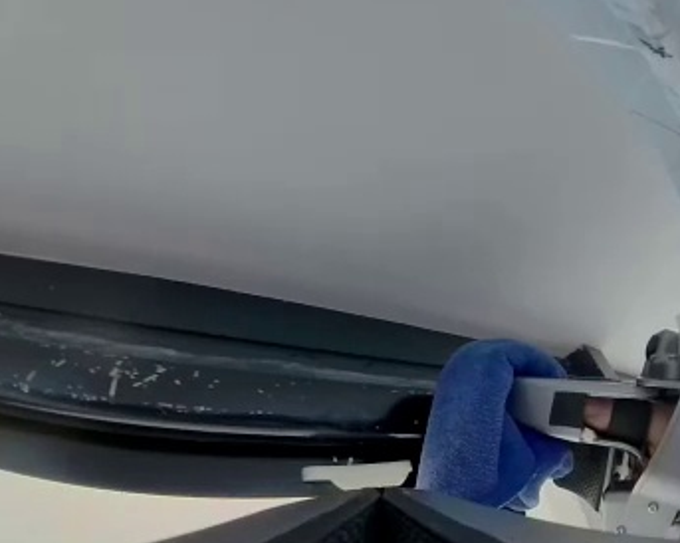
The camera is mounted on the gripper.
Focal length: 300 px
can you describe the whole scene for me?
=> a large, smooth grey-white surface fills the top of the view, with a dark, shiny ledge running along beneath it. on the right, a bunched blue cloth is held by a metallic gripper, and part of a hand or finger seems to show behind it. there's a pale, bluish area in the top right corner.
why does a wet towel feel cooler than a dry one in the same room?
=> water evaporating from it carries heat away, and the damp fabric also draws heat from your skin faster.
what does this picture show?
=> a gripper is holding a blue cloth against a dark, glossy ledge that has pale specks on it, below a plain grey-white surface.
Depth reading at the cloth at (488, 415), in millimeters?
=> 134 mm
Estimate the camera's range to the point at (560, 431). (in millimeters)
=> 120 mm
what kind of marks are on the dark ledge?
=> scattered pale specks and streaks
Give me the range from the camera to the point at (643, 228). (in millimeters)
=> 246 mm
